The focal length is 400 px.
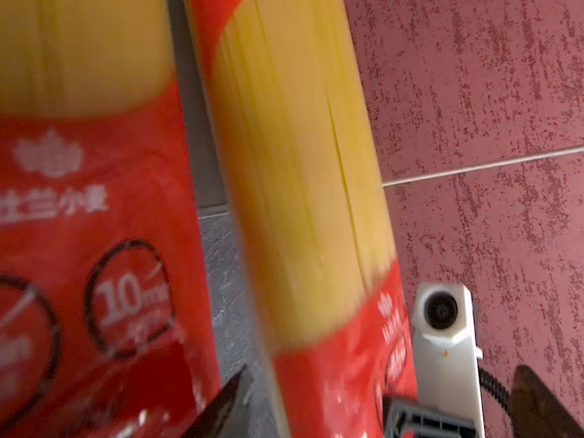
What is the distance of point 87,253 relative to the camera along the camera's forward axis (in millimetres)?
82

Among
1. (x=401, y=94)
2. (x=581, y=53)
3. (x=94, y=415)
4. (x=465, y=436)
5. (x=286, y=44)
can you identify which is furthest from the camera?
(x=401, y=94)

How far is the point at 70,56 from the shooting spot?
8.3 centimetres

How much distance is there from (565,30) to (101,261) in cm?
50.5

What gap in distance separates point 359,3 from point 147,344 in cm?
51.6

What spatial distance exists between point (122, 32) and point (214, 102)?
0.114 feet

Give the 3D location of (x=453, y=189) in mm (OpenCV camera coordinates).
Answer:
(214, -35, 500)

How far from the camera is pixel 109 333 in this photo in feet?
0.280

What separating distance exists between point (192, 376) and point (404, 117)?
469mm

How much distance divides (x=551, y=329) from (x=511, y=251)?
10.7 cm

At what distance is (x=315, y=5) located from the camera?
5.15 inches

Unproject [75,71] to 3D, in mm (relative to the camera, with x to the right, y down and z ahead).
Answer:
(-39, -27, 83)

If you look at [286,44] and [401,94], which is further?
[401,94]

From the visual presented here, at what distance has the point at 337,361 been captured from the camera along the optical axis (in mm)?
136

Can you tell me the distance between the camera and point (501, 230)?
48.2 cm

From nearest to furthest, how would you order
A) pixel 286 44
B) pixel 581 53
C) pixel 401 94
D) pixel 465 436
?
pixel 286 44 → pixel 465 436 → pixel 581 53 → pixel 401 94

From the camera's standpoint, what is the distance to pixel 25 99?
0.255 ft

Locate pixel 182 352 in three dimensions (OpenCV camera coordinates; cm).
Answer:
(-2.2, 2.6, 10.0)

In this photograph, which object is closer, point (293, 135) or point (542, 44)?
point (293, 135)

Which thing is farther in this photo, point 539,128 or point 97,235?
point 539,128

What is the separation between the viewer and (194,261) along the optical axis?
10.4cm

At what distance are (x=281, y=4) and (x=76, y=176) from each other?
7.6cm

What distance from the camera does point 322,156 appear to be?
130 mm
